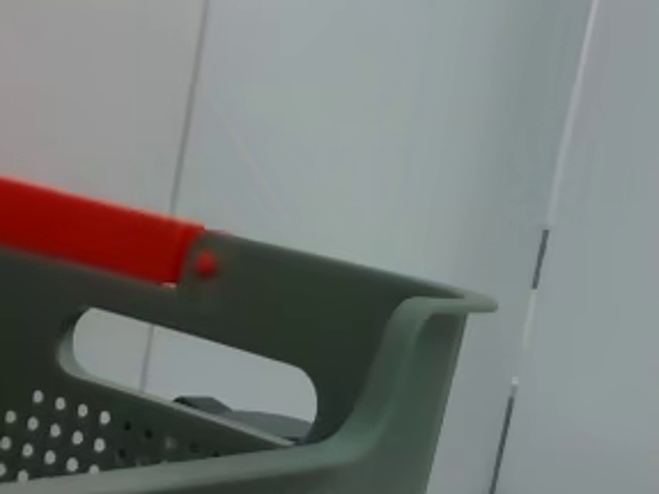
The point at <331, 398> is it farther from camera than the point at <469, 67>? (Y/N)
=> N
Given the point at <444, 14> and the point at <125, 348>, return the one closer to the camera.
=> The point at <125, 348>
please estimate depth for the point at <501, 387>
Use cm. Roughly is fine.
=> 97 cm
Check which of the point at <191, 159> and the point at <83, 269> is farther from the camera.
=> The point at <191, 159>
